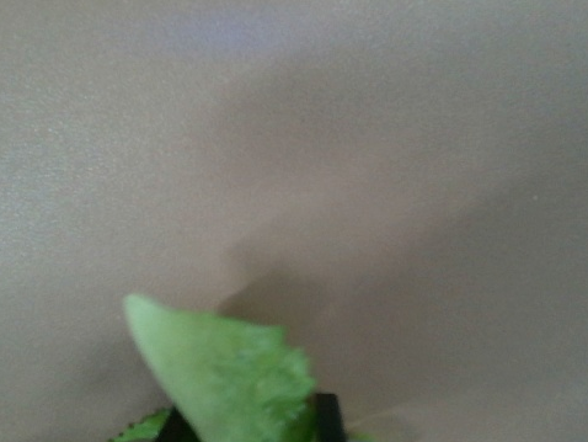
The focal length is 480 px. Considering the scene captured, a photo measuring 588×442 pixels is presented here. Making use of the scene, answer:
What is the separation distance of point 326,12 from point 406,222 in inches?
2.66

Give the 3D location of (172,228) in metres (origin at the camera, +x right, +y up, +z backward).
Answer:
(-0.038, -0.002, -0.148)

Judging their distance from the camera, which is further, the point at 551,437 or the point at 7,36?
the point at 551,437

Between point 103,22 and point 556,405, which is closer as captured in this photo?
point 103,22

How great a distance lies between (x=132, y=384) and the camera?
0.15 metres

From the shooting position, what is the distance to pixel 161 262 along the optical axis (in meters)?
0.15

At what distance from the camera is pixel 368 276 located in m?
0.15

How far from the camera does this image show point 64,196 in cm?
14.5

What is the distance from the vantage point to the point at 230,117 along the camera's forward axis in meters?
0.14

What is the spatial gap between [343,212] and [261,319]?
44 millimetres

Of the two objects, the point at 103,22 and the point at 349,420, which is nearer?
the point at 103,22

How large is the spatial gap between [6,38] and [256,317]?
0.11m

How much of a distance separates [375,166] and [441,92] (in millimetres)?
30

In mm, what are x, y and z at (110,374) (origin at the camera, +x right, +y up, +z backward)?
(-61, -51, -154)

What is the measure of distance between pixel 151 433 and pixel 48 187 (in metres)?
0.08

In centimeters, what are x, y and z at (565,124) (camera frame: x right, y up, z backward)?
(8.6, 3.0, -15.3)

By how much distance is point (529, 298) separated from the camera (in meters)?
0.16

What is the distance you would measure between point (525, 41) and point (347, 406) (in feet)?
0.43

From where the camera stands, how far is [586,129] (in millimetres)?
153

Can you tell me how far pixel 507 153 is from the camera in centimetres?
15.3

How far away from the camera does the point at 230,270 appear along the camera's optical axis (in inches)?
5.96
